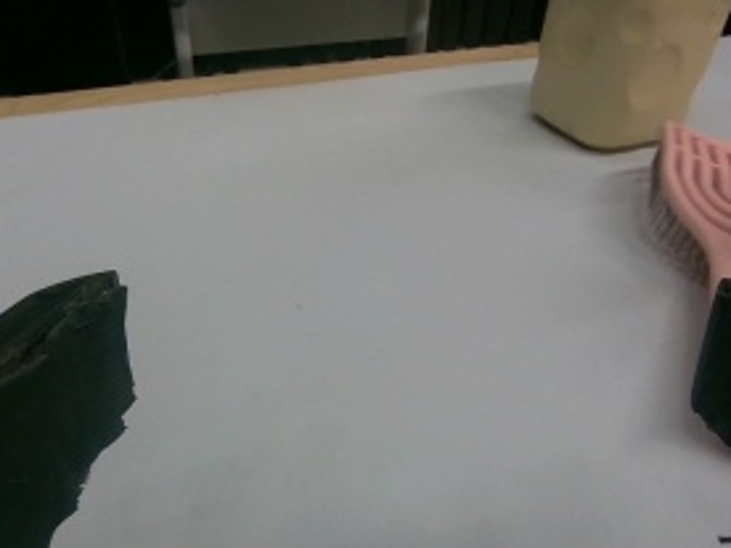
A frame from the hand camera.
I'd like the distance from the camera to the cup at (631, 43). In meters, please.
0.325 m
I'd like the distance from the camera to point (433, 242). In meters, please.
0.281 m
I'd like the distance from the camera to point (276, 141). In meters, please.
0.363 m
